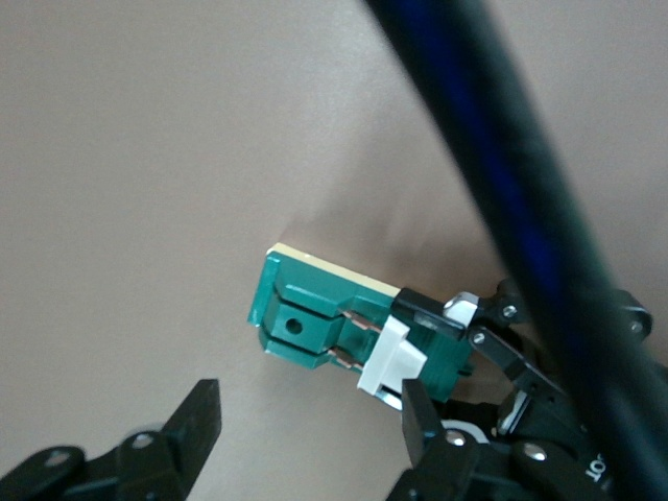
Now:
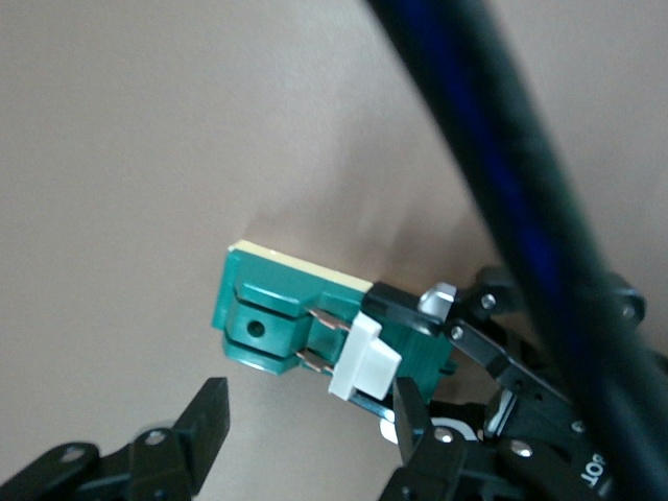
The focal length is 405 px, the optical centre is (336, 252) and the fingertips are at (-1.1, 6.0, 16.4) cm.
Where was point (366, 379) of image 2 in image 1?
[393, 377]
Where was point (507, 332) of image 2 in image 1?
[523, 339]
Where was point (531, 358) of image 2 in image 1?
[545, 364]
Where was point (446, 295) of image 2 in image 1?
[469, 303]
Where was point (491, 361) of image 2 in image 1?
[508, 365]
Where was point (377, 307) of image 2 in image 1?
[405, 311]
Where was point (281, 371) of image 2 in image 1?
[314, 365]
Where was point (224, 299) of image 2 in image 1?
[262, 297]
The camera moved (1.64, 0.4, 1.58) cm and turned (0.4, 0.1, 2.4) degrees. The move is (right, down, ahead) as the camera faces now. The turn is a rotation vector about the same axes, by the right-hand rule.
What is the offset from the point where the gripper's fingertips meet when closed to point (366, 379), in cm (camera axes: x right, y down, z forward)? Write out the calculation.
Match in image 1: (393, 377)
Lens distortion: small
Corrected for the turn = (393, 377) rotated by (-0.4, -0.1, -2.4) degrees = (398, 378)
Parallax in x = 398 - 366 = 32 px
Pixels from centre = 398 - 336 = 62 px
Depth = (focal length * move right - pixels from centre * move ahead) / parallax = (405 * 1.64 - 62 * 1.58) / 32 = (664.2 - 97.96) / 32 = 566.24 / 32 = 17.7 cm
Right of the camera = (x - centre x) * depth / focal length = (366 - 336) * 17.7 / 405 = 1.3 cm
Down from the camera = (y - centre y) * depth / focal length = (379 - 252) * 17.7 / 405 = 5.6 cm
From the fingertips = (right, down, depth) - fingertips = (1.3, 5.6, 17.7) - (-1.1, 6.0, 16.4) = (2.4, -0.4, 1.3) cm
Is that point where the fingertips would close? maybe
